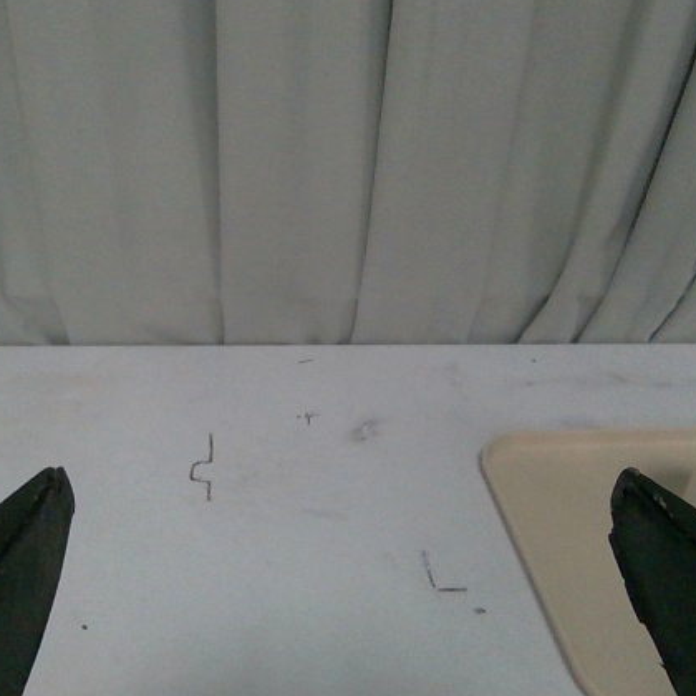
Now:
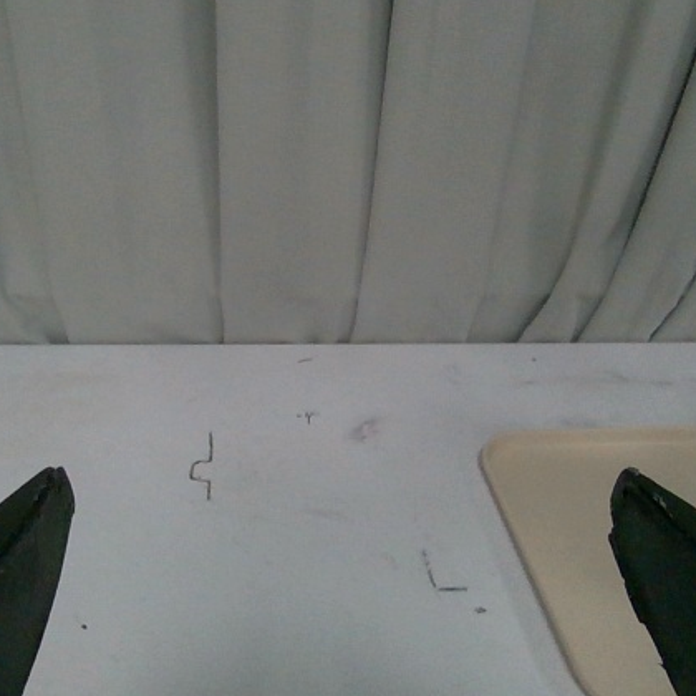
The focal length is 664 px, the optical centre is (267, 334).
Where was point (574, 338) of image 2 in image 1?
[574, 340]
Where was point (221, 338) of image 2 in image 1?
[221, 340]
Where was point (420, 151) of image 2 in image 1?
[419, 152]
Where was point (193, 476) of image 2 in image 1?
[193, 477]
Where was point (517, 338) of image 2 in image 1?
[518, 339]
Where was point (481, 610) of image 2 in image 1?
[480, 611]
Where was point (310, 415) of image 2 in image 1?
[310, 415]
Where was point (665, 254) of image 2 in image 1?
[665, 255]
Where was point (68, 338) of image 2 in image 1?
[69, 339]
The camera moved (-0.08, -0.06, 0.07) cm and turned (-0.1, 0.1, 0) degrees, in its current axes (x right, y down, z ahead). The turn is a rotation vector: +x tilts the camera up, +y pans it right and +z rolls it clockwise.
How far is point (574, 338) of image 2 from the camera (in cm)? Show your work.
Match in image 1: (574, 340)
Lens distortion: small
Corrected for the turn = (574, 340) rotated by (0.1, -0.1, 0) degrees = (573, 339)
Parallax in x = 573 − 574 = -1 px, too small to triangulate
Depth by eye ≈ 63.5 cm
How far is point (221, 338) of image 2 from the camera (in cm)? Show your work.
Match in image 1: (221, 340)
Lens distortion: small
Corrected for the turn = (221, 340) rotated by (0.1, -0.1, 0) degrees = (220, 339)
Parallax in x = 220 − 221 = -1 px, too small to triangulate
Depth by eye ≈ 62.0 cm
